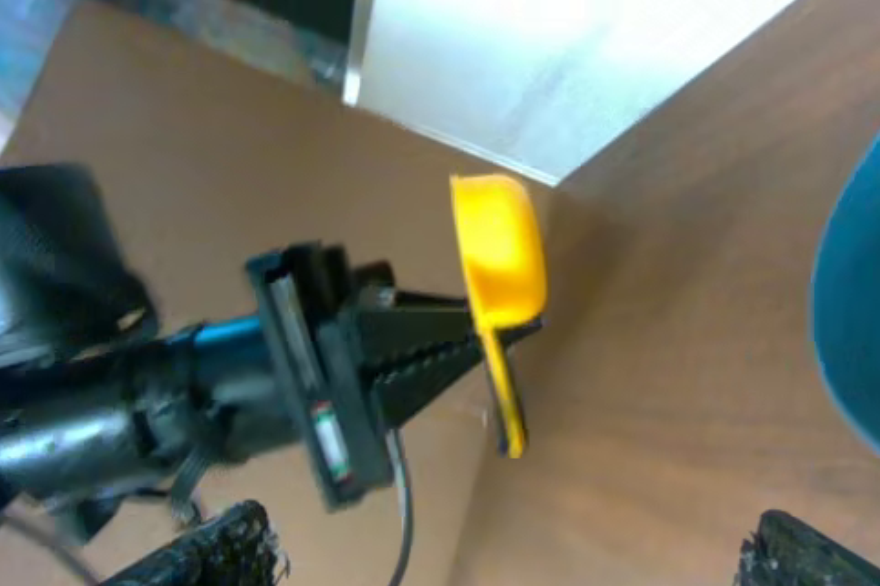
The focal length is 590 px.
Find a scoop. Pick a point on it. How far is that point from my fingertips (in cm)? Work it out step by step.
Where the fingertips would meet: at (516, 535), depth ≈ 9.5 cm
Scoop: at (499, 265), depth ≈ 21.8 cm
Ahead = object depth − fingertip depth = 21.8 − 9.5 = 12.3 cm
Right of the fingertips ≈ -0.6 cm
Down from the fingertips ≈ -5.4 cm
Straight-line distance = √(ahead² + right² + down²) = √(12.3² + (-0.6)² + (-5.4)²) = 13.4 cm
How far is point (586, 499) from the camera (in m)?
0.597
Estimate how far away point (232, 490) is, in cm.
82.0
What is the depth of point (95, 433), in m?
0.213
